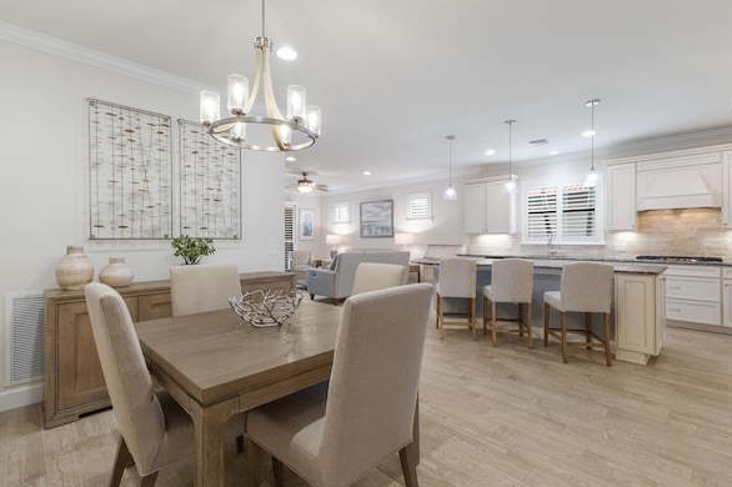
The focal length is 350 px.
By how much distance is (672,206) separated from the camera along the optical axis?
4.53m

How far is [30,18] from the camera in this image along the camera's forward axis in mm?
2366

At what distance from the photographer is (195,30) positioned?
248cm

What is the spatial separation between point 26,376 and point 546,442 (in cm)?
355

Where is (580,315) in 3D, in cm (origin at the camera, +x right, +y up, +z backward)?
(236, -79, -373)

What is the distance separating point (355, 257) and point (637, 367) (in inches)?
163

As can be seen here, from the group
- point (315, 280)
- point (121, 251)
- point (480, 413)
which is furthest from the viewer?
point (315, 280)

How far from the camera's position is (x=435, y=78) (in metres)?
3.14

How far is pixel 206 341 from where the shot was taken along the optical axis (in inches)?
61.7

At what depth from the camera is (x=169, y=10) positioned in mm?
2267

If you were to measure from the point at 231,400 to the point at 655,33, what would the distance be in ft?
11.2

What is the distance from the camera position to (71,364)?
2.34 metres

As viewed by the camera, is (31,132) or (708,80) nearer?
(31,132)

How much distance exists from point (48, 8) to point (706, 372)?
19.0ft

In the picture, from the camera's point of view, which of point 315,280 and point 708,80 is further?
point 315,280

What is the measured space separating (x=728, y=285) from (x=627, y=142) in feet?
7.53

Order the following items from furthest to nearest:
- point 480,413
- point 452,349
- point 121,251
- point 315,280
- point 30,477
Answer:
point 315,280 > point 452,349 > point 121,251 > point 480,413 > point 30,477

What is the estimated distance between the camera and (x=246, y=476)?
1807 millimetres

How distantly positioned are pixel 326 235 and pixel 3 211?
7.58 metres

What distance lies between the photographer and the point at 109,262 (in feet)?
9.09

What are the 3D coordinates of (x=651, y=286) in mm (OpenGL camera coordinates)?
(2672, -403, -3138)

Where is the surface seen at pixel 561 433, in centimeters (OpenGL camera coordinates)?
(123, -119, -213)

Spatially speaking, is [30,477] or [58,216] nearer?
[30,477]
